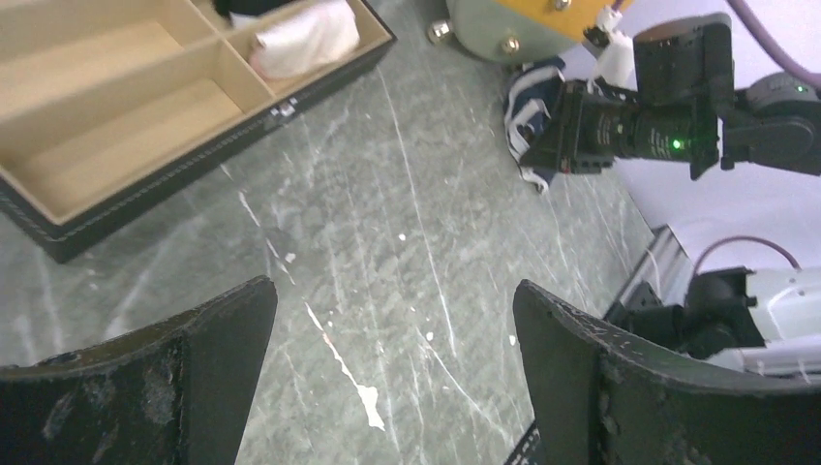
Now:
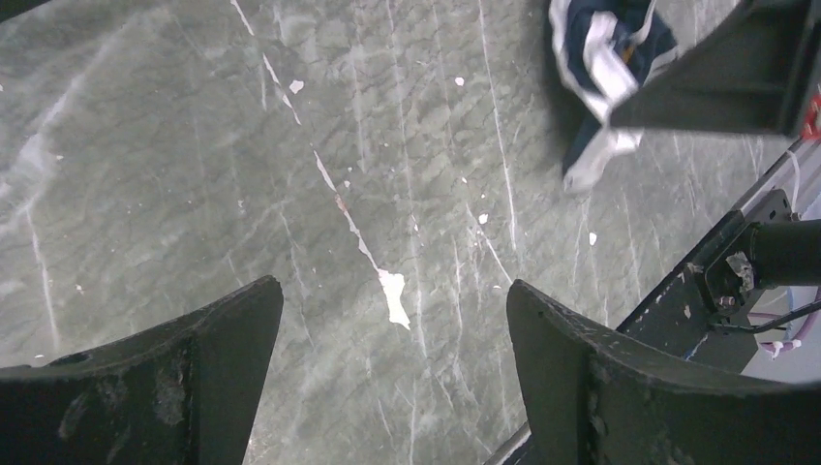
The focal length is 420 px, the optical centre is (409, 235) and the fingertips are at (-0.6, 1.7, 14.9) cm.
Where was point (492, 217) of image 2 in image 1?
[436, 334]
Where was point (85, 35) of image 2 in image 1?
[149, 243]
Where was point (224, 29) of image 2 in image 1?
[240, 225]
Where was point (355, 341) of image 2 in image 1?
[345, 445]
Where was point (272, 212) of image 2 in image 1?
[279, 352]
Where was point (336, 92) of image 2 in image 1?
[317, 258]
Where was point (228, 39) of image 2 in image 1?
[242, 231]
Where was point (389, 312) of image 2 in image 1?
[368, 418]
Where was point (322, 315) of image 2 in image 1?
[320, 427]
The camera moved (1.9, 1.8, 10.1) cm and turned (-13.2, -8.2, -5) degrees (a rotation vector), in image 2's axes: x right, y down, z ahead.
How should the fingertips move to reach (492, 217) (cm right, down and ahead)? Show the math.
Same point in image 1: (436, 334)
Lens distortion: small
With the camera's turn undone = (436, 334) rotated by (13.2, 8.2, 5) degrees = (491, 241)
Disparity in y = 241 − 217 = 24 px
Pixels from centre = 241 − 235 = 6 px
Depth = (focal length × move down − pixels from centre × move ahead) / disparity = (420 × 1.8 − 6 × 10.1) / 24 = (756 − 60.6) / 24 = 695.4 / 24 = 29.0 cm
Right of the camera = (x − centre x) × depth / focal length = (492 − 409) × 29.0 / 420 = 5.7 cm
Down from the camera = (y − centre y) × depth / focal length = (217 − 235) × 29.0 / 420 = -1.2 cm
From the fingertips = (right, down, depth) − fingertips = (5.7, -1.2, 29.0) − (-0.6, 1.7, 14.9) = (6.3, -2.9, 14.1) cm
Would closing now pinch that exact spot? no
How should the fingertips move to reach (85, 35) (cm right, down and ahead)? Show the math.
Same point in image 1: (149, 243)
Lens distortion: small
With the camera's turn undone = (149, 243) rotated by (13.2, 8.2, 5) degrees = (225, 128)
Disparity in x = 225 − 85 = 140 px
Pixels from centre = 225 − 409 = -184 px
Depth = (focal length × move right − pixels from centre × move ahead) / disparity = (420 × 1.9 − (-184) × 10.1) / 140 = (798 − (-1858.4)) / 140 = 2656.4 / 140 = 19.0 cm
Right of the camera ≈ -14.9 cm
Down from the camera ≈ -9.2 cm
From the fingertips = (right, down, depth) − fingertips = (-14.9, -9.2, 19.0) − (-0.6, 1.7, 14.9) = (-14.3, -10.9, 4.1) cm
Would closing now pinch that exact spot? no
